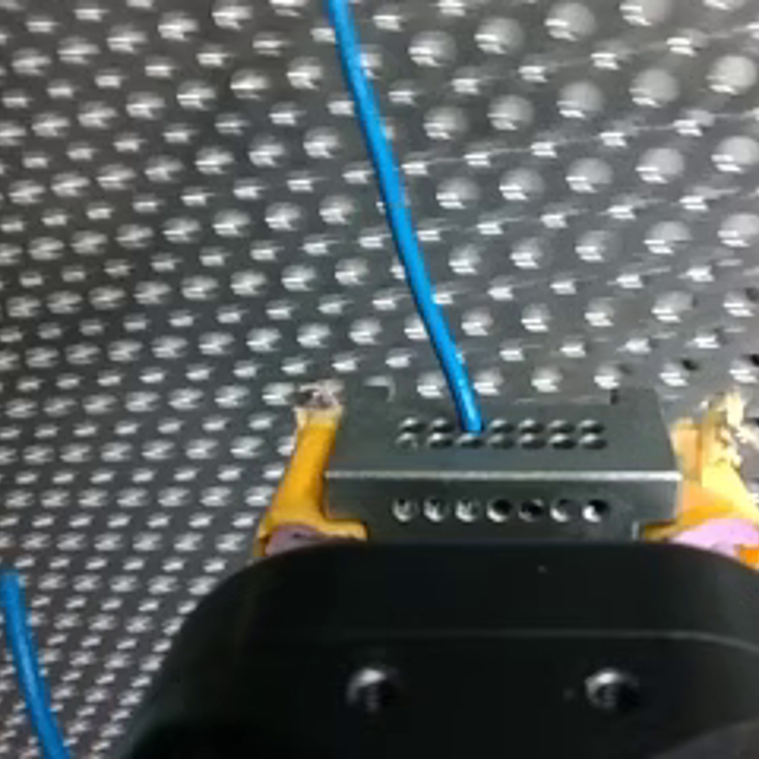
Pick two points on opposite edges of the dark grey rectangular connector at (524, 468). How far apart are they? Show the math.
Real span ≈ 4.4 cm
Endpoints: (326, 475), (674, 463)
Apparent span = √((674 - 326)² + (475 - 463)²) = 348 px
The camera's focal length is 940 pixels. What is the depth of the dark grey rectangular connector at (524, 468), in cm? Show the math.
Distance = focal length · real span / apparent span = 940 · 4.4 / 348 = 11.9 cm
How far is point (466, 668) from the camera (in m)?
0.076
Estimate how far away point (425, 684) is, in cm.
7.5
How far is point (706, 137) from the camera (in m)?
0.247
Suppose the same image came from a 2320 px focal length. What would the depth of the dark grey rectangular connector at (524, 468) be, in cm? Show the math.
Distance = focal length · real span / apparent span = 2320 · 4.4 / 348 = 29.3 cm
